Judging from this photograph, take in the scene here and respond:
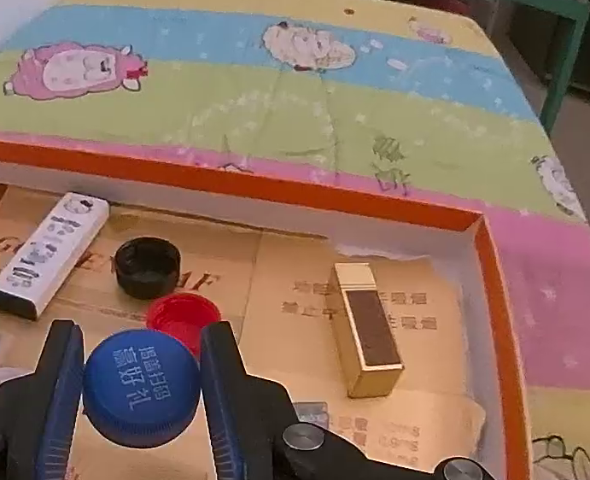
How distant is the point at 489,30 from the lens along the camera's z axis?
1.878m

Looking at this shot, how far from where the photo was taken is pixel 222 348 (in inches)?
4.23

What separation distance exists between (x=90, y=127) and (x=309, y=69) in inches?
7.50

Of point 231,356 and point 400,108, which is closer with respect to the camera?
point 231,356

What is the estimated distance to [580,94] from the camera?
71.47 inches

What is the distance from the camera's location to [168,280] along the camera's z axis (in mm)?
226

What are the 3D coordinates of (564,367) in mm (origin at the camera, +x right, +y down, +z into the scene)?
(141, 64, 237)

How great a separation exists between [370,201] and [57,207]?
0.156 meters

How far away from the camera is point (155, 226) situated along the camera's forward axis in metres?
0.260

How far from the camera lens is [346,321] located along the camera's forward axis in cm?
21.7

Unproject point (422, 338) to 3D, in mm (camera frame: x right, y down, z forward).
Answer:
(59, 44, 233)

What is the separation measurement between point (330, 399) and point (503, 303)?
0.086 m

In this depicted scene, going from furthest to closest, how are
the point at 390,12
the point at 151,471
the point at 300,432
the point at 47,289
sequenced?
the point at 390,12
the point at 47,289
the point at 151,471
the point at 300,432

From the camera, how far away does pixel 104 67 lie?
388 mm

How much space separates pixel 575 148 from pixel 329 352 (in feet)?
5.215

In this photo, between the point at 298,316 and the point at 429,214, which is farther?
the point at 429,214

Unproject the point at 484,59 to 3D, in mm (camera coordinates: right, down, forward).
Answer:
(207, -177, 503)

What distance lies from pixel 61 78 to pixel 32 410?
1.186 feet

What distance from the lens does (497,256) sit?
236mm

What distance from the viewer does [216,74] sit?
1.296ft

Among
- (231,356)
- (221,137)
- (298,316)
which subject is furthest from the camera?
(221,137)

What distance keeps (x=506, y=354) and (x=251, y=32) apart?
375 mm

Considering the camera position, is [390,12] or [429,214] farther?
[390,12]
